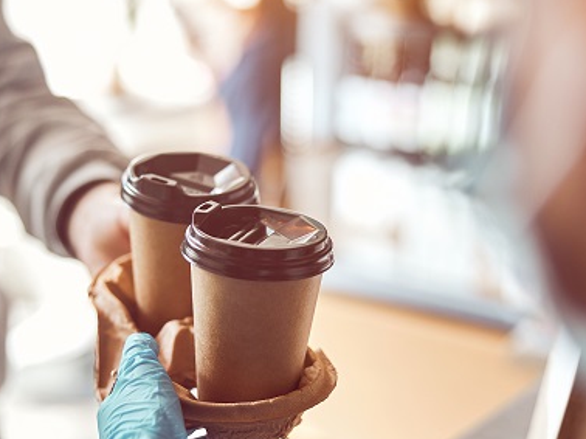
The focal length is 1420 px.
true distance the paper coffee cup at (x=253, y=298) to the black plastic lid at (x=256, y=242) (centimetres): 4
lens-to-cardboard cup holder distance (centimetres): 93
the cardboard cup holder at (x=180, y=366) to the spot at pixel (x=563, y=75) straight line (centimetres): 33
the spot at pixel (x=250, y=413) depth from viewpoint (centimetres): 87
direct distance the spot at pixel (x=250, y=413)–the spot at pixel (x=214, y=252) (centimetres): 10
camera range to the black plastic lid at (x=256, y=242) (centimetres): 87
